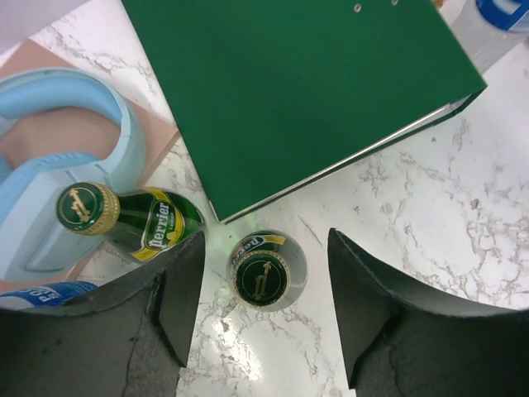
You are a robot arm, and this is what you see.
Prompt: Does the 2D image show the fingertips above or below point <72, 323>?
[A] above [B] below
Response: A

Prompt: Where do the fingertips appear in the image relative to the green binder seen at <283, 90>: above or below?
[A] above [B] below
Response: B

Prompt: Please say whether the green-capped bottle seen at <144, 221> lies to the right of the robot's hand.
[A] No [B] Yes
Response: A

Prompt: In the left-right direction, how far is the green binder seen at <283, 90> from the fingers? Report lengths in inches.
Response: 0.7 inches right

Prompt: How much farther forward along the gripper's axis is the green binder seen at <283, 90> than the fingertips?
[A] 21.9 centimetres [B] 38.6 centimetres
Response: A

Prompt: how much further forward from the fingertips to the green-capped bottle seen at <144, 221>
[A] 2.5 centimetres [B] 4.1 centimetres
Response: B

